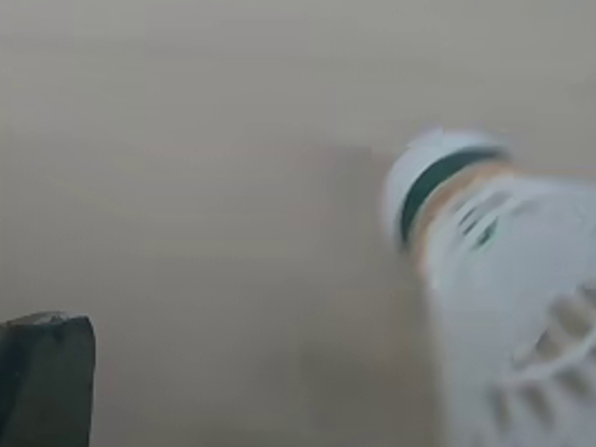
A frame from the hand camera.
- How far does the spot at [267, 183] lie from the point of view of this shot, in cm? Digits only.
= 18.5
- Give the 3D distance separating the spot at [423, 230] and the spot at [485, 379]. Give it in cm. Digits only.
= 2.7
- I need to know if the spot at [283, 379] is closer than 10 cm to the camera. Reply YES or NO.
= NO
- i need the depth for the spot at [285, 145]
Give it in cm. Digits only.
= 19.4
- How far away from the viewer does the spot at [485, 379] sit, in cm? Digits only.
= 13.8
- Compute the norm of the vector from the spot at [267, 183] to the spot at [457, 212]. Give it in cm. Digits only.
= 5.1
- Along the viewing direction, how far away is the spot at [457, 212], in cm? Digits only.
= 14.7
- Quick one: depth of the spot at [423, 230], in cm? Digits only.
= 14.9
